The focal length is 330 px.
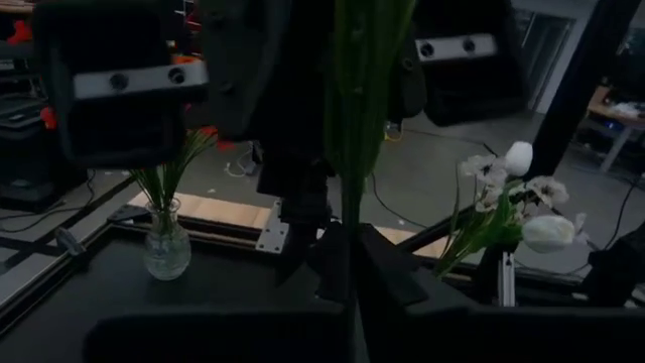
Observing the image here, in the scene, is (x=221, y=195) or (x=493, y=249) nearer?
(x=493, y=249)

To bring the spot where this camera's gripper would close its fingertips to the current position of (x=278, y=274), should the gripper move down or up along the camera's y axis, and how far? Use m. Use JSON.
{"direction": "down", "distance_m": 0.144}

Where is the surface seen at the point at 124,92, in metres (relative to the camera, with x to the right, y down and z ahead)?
(-0.078, -0.036, 0.125)

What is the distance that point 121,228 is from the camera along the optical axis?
2.035 feet

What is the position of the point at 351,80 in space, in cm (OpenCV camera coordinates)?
(0.8, -3.1, 9.5)

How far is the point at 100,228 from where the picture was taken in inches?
23.87

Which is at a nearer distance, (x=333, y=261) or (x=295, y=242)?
(x=333, y=261)

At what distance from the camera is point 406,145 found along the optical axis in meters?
3.874

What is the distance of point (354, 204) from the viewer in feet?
0.355

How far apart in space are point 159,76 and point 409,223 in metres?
2.320

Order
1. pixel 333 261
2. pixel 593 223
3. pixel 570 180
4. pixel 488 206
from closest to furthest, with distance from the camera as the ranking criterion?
1. pixel 333 261
2. pixel 488 206
3. pixel 593 223
4. pixel 570 180

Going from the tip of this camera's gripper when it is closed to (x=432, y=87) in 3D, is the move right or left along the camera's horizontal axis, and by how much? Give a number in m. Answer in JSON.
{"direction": "right", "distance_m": 0.041}

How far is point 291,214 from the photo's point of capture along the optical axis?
0.570m

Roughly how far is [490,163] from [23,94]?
291.3 cm

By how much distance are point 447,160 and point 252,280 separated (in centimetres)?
338.6

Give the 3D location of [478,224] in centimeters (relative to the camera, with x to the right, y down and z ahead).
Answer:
(17.2, 4.5, 36.5)

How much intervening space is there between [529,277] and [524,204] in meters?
0.423

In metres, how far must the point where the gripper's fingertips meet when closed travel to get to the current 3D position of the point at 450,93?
0.091

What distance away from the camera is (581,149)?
14.820ft

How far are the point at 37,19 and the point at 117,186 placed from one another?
2594 mm

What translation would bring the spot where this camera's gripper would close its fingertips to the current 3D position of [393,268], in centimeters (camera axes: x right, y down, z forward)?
(0.5, 0.0, -3.6)

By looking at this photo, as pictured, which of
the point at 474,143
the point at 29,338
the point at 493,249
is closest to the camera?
the point at 29,338

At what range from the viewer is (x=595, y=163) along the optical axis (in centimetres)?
426.3

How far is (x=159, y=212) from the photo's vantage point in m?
0.492

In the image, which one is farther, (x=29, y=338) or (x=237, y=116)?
(x=29, y=338)

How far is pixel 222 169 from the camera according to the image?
2.760 metres

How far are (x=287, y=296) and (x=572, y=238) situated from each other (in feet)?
0.972
